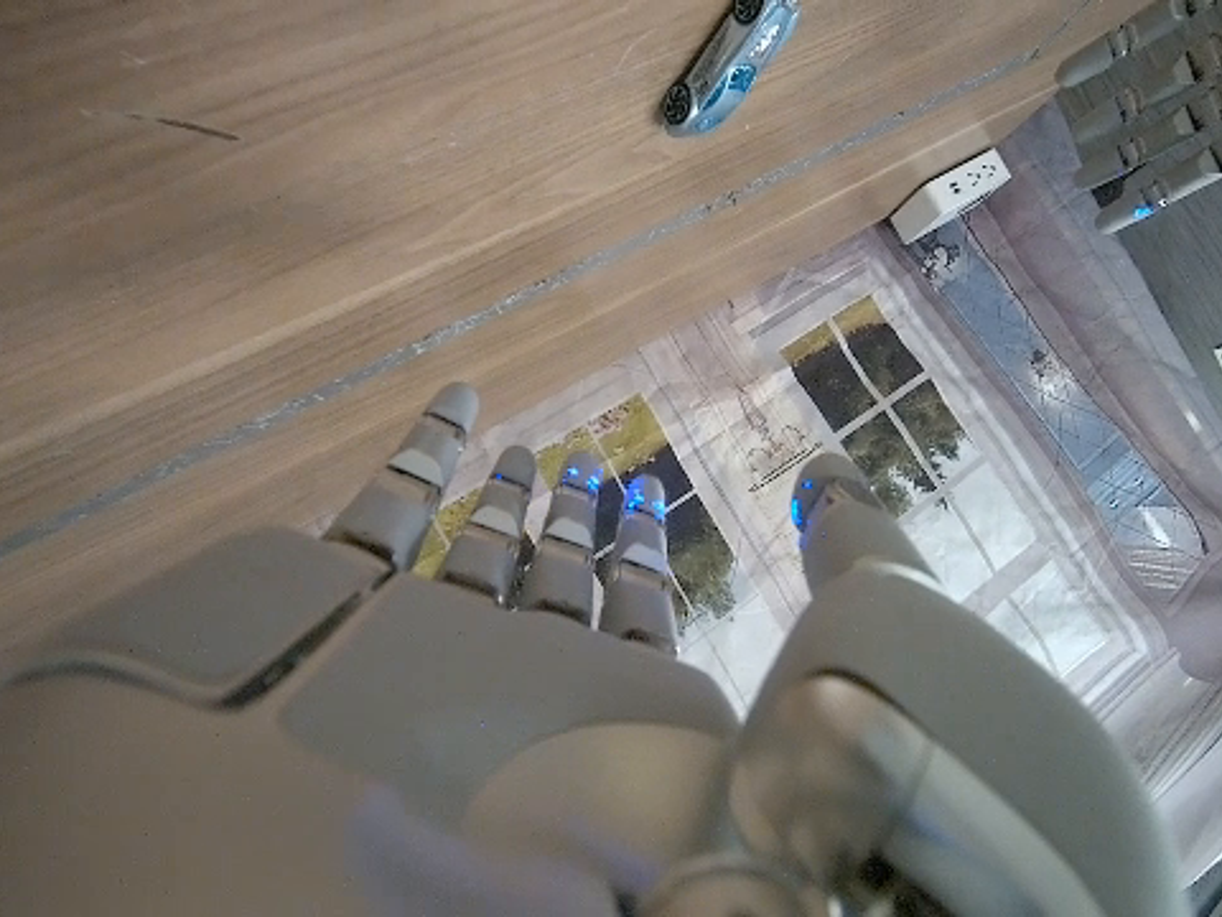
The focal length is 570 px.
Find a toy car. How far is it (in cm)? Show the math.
Location: (724, 59)
Endpoints: (703, 45), (754, 82)
Apparent span = sqrt((754 - 703)**2 + (82 - 45)**2) = 63 px
Real span ~ 2.8 cm
Depth = focal length * real span / apparent span = 570 * 2.8 / 63 = 25.3 cm
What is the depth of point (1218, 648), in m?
0.730
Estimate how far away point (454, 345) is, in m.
0.384
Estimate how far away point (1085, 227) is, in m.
0.824
